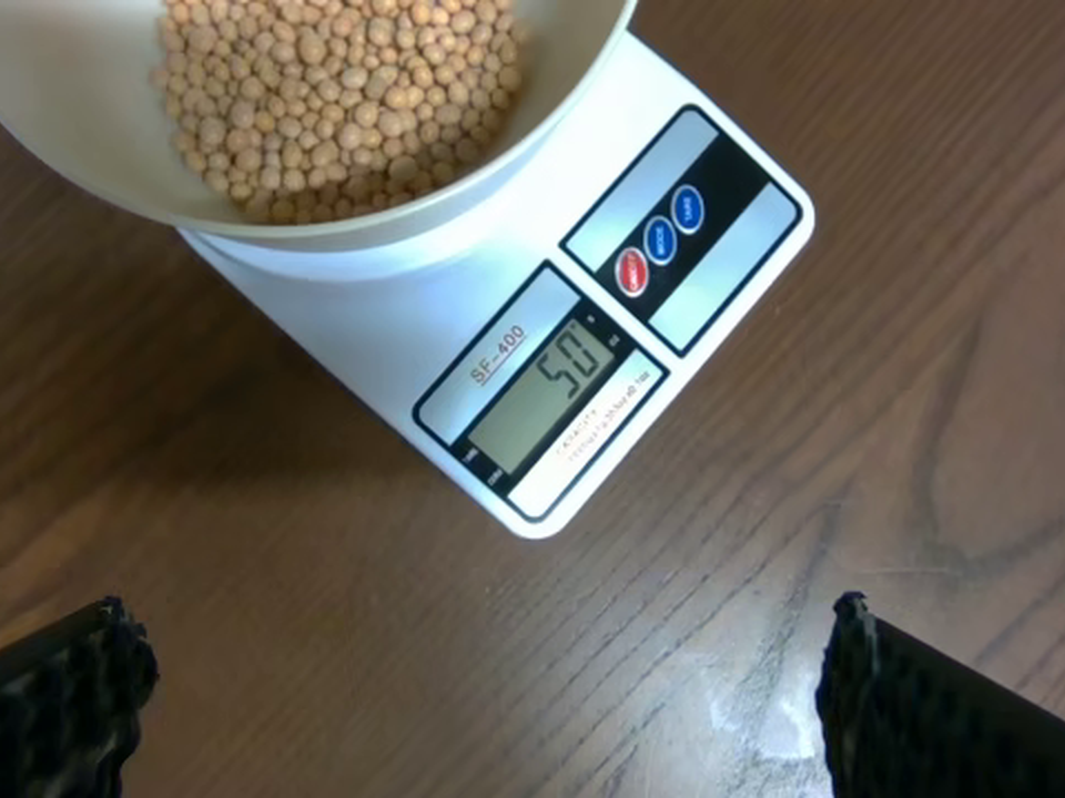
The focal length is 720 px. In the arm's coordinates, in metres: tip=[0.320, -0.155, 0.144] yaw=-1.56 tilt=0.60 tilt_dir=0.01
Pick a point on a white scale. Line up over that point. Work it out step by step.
White scale: pixel (522, 351)
Spot straight below the gripper: (490, 560)
Error right in the image ~ 0.010 m
Error up in the image ~ 0.069 m
Image right, in the arm's axes = (cos(yaw), sin(yaw)) = (cos(-1.56), sin(-1.56)) = (0.011, -1.000)
Image up, in the arm's axes = (-sin(yaw), cos(yaw)) = (1.000, 0.011)
Move = error right * image right + error up * image up = 0.010 * (0.011, -1.000) + 0.069 * (1.000, 0.011) = (0.069, -0.009) m
New position = tip + move = (0.320, -0.155) + (0.069, -0.009) = (0.389, -0.164) m
Length of the move = sqrt(0.069**2 + (-0.009)**2) = 0.070 m
Lined up before moving (within 0.02 m)? 0.070 >= 0.02, so no
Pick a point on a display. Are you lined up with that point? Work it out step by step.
Display: pixel (566, 369)
Spot straight below the gripper: (490, 560)
Error right in the image ~ 0.025 m
Error up in the image ~ 0.063 m
Image right, in the arm's axes = (cos(yaw), sin(yaw)) = (cos(-1.56), sin(-1.56)) = (0.011, -1.000)
Image up, in the arm's axes = (-sin(yaw), cos(yaw)) = (1.000, 0.011)
Move = error right * image right + error up * image up = 0.025 * (0.011, -1.000) + 0.063 * (1.000, 0.011) = (0.063, -0.024) m
New position = tip + move = (0.320, -0.155) + (0.063, -0.024) = (0.383, -0.179) m
Length of the move = sqrt(0.063**2 + (-0.024)**2) = 0.067 m
Lined up (within 0.02 m)? 0.067 >= 0.02, so no
